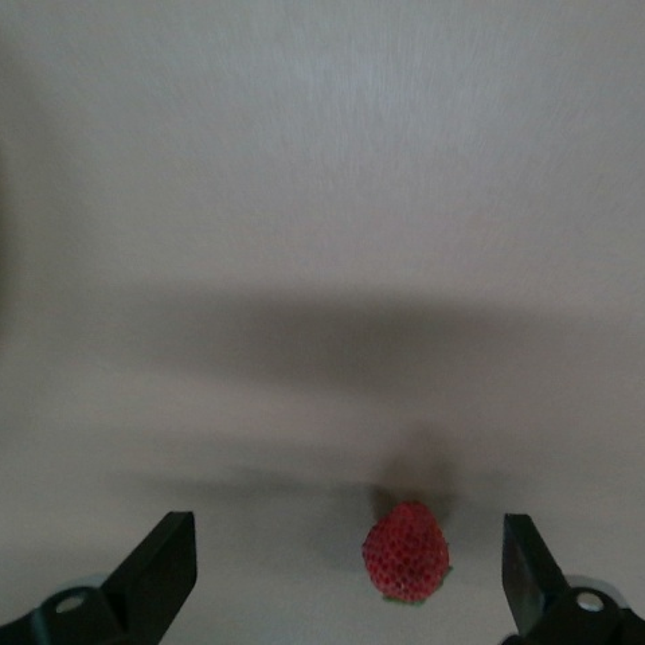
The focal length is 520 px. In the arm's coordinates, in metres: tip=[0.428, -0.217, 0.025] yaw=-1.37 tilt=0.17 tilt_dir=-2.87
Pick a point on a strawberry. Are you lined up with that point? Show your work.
Strawberry: pixel (403, 550)
Spot straight below the gripper: (354, 473)
Error right in the image ≈ 0.017 m
Error up in the image ≈ -0.014 m
Image right, in the arm's axes = (cos(yaw), sin(yaw)) = (cos(-1.37), sin(-1.37)) = (0.199, -0.980)
Image up, in the arm's axes = (-sin(yaw), cos(yaw)) = (0.980, 0.199)
Move = error right · image right + error up · image up = 0.017 · (0.199, -0.980) + (-0.014) · (0.980, 0.199) = (-0.010, -0.019) m
New position = tip + move = (0.428, -0.217) + (-0.010, -0.019) = (0.418, -0.236) m
Distance to move = √((-0.010)² + (-0.019)²) = 0.021 m
Lined up (within 0.02 m)? 0.021 ≥ 0.02, so no
